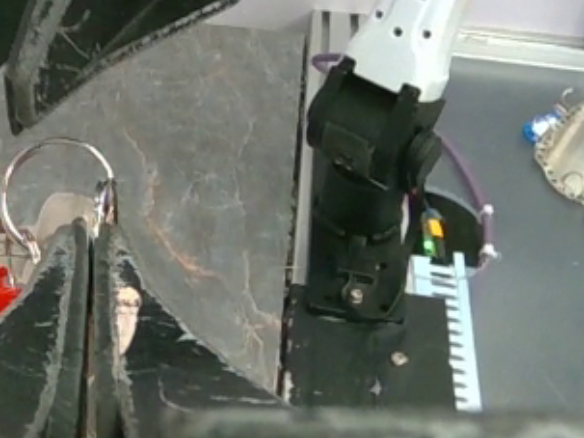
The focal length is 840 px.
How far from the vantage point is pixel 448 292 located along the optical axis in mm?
666

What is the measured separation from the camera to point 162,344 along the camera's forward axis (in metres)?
0.093

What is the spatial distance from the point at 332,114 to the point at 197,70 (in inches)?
10.47

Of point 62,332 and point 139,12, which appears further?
point 139,12

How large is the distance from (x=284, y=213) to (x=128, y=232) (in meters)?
0.130

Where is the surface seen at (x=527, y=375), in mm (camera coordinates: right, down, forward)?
(153, 103, 626)

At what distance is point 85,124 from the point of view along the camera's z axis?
0.737 m

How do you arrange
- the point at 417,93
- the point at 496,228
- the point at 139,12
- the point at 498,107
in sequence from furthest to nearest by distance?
the point at 498,107
the point at 496,228
the point at 417,93
the point at 139,12

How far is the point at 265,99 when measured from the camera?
0.800 meters

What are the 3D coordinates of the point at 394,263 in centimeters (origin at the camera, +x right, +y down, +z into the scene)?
(7.1, 3.2, 65.8)

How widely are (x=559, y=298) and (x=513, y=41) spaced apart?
1.103 ft

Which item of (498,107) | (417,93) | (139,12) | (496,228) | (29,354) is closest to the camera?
(29,354)

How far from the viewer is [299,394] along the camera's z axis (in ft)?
1.913

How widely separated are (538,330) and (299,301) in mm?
168

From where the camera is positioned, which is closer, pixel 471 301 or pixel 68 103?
pixel 471 301

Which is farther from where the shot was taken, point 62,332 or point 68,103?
point 68,103

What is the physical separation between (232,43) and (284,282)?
312mm

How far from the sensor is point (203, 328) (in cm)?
60.7

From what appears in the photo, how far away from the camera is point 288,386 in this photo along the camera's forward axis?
0.585m

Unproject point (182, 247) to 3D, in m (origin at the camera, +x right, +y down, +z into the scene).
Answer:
(-0.087, 0.023, 0.655)

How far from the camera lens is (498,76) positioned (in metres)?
0.869

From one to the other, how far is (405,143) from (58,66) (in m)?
0.435

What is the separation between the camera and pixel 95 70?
0.575ft
